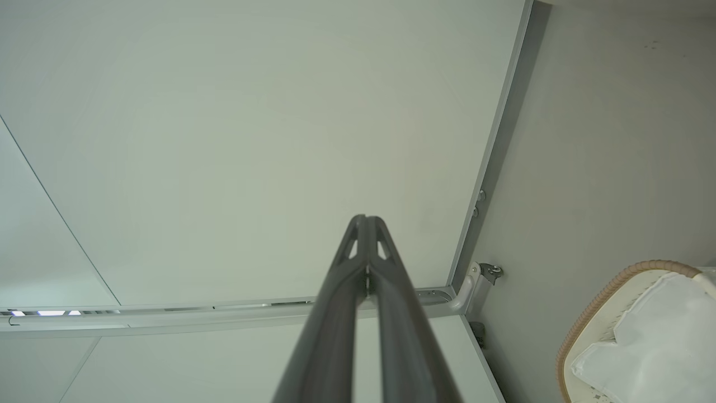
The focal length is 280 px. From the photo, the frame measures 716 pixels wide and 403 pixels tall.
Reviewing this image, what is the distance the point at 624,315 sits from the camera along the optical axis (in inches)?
14.41

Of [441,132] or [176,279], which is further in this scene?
[176,279]

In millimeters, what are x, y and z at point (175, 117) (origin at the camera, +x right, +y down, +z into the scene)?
(-408, -229, 593)

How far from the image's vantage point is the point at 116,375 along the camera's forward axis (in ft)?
2.39

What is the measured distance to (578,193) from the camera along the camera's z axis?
1.821ft

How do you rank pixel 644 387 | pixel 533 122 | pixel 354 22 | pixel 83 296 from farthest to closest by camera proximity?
1. pixel 83 296
2. pixel 533 122
3. pixel 354 22
4. pixel 644 387

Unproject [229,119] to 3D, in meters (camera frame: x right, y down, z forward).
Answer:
(-0.296, -0.230, 0.613)

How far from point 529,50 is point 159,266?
3.857ft

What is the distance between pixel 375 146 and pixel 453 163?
0.23 metres

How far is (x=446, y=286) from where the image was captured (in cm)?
108.3

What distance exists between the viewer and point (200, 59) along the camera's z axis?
0.54m

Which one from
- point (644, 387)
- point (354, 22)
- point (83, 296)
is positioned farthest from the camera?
point (83, 296)

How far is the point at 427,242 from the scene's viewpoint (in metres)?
0.92

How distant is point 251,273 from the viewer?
2.917 feet

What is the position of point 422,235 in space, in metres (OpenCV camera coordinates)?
(0.208, 0.048, 0.902)

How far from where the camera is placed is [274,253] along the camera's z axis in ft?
2.80

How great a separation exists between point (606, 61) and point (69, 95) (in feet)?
3.50

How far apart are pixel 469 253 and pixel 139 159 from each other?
41.32 inches

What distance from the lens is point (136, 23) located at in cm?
48.7

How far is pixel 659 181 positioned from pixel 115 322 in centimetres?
142.6

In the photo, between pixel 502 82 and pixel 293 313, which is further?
pixel 293 313

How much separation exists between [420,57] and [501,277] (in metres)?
0.66

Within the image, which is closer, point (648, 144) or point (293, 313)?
point (648, 144)
